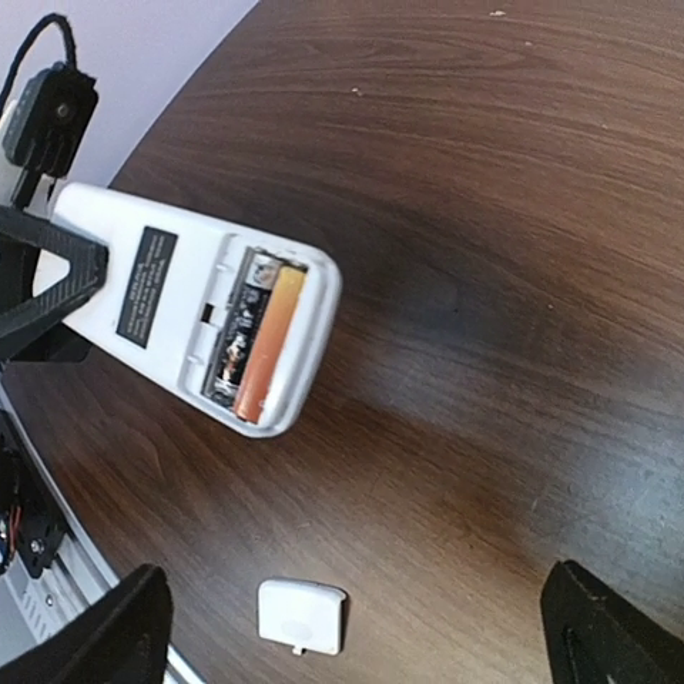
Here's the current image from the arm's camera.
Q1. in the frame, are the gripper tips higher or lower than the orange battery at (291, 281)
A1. lower

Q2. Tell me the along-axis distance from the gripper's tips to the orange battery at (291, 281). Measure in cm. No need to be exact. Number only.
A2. 6

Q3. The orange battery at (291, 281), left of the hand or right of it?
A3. left

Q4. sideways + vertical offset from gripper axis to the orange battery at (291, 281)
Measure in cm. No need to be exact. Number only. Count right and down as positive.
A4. (-2, -5)

